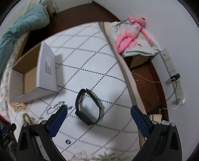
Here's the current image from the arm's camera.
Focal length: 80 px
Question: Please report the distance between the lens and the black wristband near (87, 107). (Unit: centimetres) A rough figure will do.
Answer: 16 cm.

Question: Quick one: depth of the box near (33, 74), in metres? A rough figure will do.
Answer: 0.18 m.

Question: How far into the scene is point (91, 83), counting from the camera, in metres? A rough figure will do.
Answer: 0.17 m.

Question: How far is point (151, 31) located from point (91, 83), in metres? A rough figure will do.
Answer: 0.63 m.

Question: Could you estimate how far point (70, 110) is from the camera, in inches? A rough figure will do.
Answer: 6 in.

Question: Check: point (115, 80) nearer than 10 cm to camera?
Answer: No.

